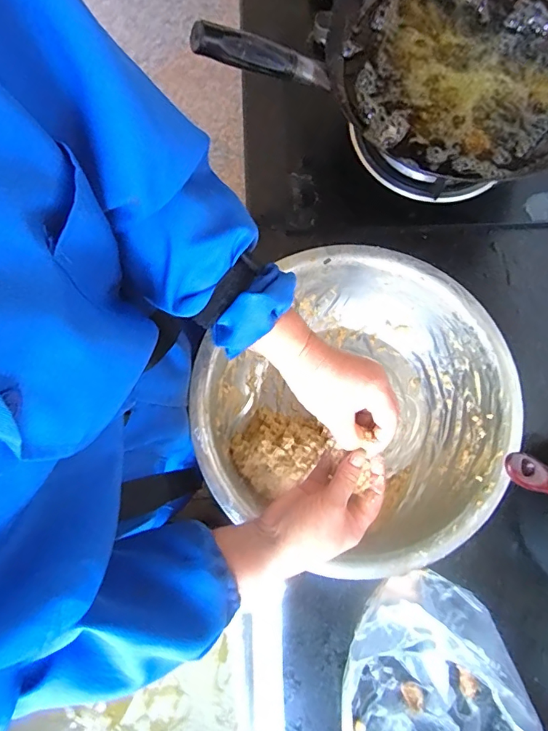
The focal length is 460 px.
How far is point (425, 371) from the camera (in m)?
0.52
